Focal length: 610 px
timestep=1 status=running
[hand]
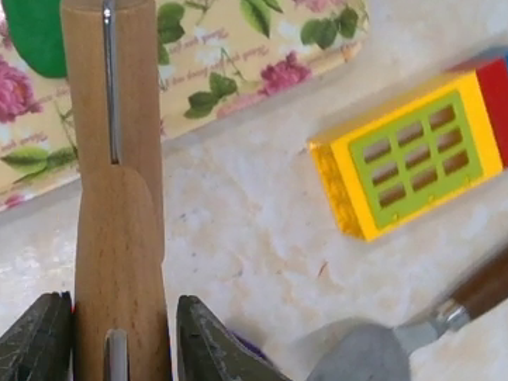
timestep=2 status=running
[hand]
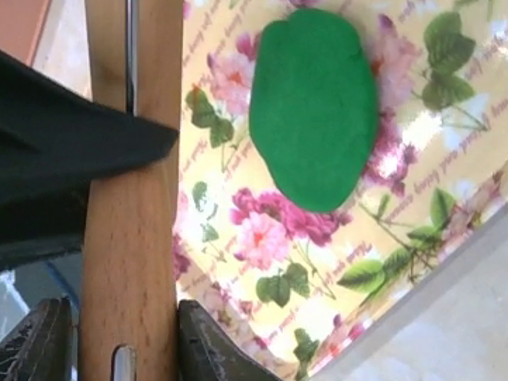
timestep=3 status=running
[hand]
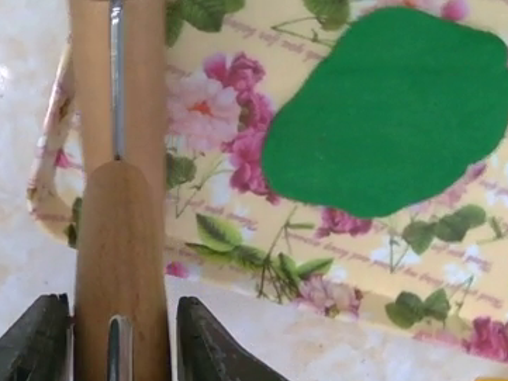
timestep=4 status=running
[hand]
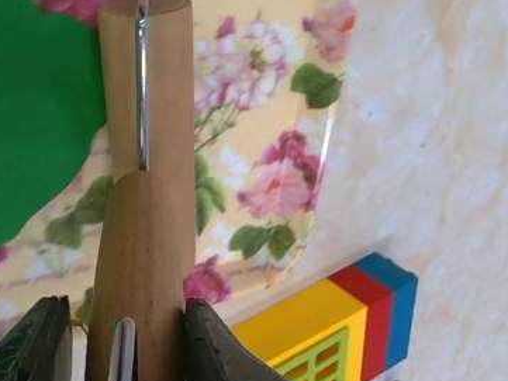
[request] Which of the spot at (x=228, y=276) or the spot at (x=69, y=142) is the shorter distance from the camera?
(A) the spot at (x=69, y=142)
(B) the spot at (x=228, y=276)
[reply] A
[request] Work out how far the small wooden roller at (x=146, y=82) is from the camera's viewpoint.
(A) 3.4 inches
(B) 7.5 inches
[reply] B
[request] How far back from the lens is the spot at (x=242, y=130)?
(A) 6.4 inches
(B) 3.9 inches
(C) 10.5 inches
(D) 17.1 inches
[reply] C
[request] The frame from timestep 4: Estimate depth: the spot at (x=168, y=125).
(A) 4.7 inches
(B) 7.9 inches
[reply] B
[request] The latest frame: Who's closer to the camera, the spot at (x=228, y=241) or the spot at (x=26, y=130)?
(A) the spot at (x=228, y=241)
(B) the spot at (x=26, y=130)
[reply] B
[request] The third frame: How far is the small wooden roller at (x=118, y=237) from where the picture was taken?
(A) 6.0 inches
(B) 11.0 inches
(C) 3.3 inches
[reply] A
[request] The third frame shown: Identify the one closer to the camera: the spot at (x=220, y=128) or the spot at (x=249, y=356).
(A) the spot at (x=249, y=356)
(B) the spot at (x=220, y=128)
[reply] A
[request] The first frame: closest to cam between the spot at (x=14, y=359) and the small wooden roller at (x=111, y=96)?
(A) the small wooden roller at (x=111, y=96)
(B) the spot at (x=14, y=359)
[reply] B
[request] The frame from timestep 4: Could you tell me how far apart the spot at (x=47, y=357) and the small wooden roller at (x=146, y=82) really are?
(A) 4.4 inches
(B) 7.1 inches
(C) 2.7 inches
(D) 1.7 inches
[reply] A
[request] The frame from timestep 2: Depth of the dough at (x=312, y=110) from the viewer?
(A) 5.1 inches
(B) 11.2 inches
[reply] B
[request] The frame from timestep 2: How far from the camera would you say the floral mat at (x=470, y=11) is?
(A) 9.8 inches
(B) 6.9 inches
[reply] A
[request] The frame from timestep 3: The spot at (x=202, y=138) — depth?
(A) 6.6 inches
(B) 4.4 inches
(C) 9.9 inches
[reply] C
